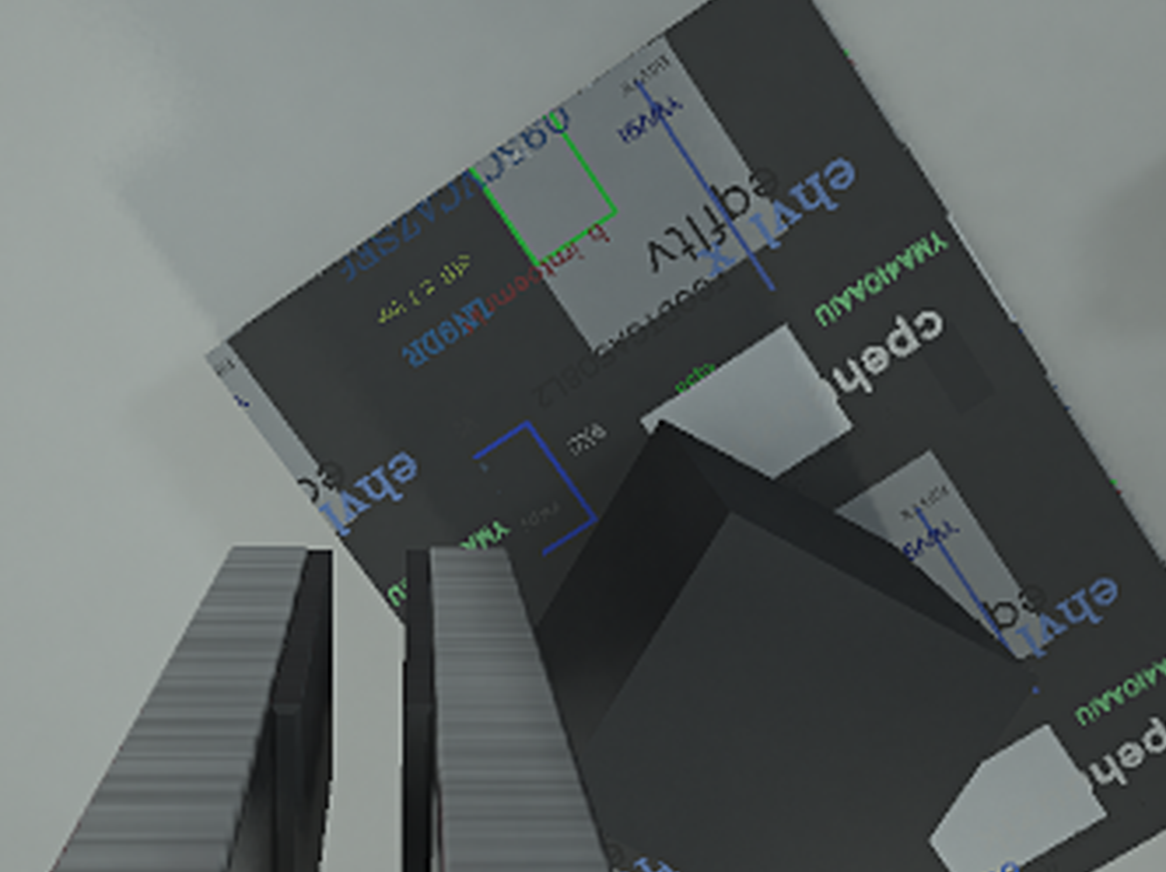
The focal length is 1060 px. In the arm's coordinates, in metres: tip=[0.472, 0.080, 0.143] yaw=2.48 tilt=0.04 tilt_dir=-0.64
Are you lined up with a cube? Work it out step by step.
Cube: pixel (768, 688)
Where the gripper would land: (412, 400)
Gap right in the picture ≈ 0.055 m
Gap up in the picture ≈ -0.030 m
Picture right, in the arm's axes = (cos(yaw), sin(yaw)) = (cos(2.48), sin(2.48)) = (-0.789, 0.614)
Picture up, in the arm's axes = (-sin(yaw), cos(yaw)) = (-0.614, -0.789)
Move = gap right × picture right + gap up × picture up = 0.055 × (-0.789, 0.614) + (-0.030) × (-0.614, -0.789) = (-0.025, 0.057) m
New position = tip + move = (0.472, 0.080) + (-0.025, 0.057) = (0.447, 0.137) m
Length of the move = √((-0.025)² + 0.057²) = 0.062 m
Lined up (within 0.02 m)? 0.062 ≥ 0.02, so no
